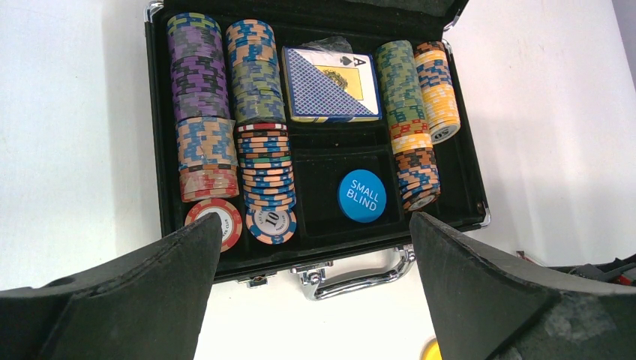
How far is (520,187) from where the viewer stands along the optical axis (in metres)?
0.409

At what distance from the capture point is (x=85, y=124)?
0.233 meters

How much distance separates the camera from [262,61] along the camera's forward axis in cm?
24.6

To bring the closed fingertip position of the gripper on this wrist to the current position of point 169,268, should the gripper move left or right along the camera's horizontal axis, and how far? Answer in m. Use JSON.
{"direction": "left", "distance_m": 0.043}

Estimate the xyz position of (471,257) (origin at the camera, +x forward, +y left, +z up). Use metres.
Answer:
(0.092, -0.044, -0.022)

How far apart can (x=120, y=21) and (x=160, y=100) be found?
90 millimetres

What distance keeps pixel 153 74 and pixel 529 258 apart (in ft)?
1.450

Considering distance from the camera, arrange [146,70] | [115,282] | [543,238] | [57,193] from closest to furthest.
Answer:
[115,282] → [57,193] → [146,70] → [543,238]

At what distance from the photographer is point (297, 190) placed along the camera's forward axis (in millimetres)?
262

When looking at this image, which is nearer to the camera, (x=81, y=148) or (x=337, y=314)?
(x=81, y=148)

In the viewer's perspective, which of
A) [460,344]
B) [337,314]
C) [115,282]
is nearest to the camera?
[115,282]

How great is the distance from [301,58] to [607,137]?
21.11 inches

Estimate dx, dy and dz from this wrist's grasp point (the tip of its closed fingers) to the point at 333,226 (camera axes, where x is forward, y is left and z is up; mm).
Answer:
(133, -14, -22)

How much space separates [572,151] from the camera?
1.543 feet

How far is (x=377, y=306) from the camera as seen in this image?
0.299 m

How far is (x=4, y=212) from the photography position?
0.206 metres

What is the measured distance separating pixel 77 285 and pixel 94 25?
259 millimetres

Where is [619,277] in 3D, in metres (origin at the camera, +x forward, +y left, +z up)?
(0.226, -0.212, -0.068)

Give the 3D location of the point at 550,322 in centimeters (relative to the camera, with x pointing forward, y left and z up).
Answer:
(6.0, -4.4, -2.7)

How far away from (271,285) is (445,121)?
8.77 inches

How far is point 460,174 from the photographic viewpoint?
33.8 cm

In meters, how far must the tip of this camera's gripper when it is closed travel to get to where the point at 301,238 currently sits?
0.110

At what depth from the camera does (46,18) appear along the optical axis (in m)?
0.236

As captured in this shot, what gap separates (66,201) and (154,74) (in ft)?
0.350

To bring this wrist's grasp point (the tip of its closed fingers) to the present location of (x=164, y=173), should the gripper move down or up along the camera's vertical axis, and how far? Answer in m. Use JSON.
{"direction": "up", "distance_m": 0.023}

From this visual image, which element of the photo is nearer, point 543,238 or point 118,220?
point 118,220

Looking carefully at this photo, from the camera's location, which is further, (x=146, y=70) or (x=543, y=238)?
(x=543, y=238)
